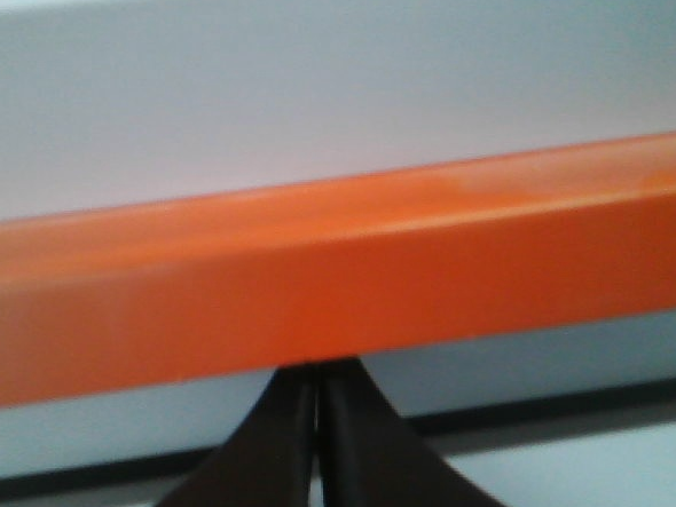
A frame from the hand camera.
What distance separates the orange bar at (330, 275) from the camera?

86 millimetres

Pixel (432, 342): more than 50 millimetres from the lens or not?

yes

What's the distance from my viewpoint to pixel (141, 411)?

138 millimetres

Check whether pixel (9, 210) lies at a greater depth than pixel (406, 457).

yes

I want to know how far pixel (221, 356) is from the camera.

86 millimetres

